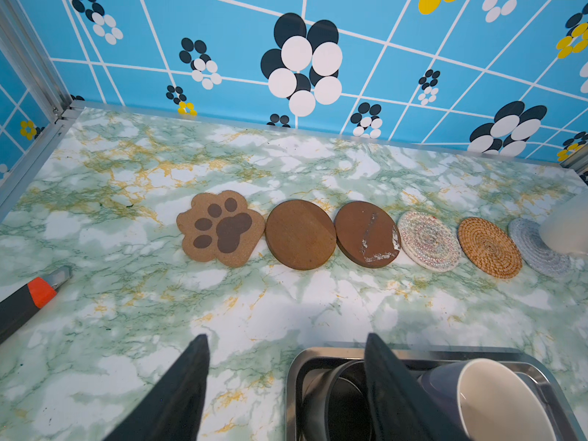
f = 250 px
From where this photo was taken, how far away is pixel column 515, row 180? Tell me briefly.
56.1 centimetres from the camera.
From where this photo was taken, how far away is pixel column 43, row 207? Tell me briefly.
33.3 centimetres from the camera.
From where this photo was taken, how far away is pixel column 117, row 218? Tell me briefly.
34.6 centimetres from the camera.
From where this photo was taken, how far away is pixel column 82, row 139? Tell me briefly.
40.2 centimetres from the camera.
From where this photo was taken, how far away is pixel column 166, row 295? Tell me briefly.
30.8 centimetres from the camera.
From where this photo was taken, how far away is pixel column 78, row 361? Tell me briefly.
26.0 centimetres from the camera.
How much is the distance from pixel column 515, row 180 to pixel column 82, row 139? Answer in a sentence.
That's roughly 87.1 centimetres.
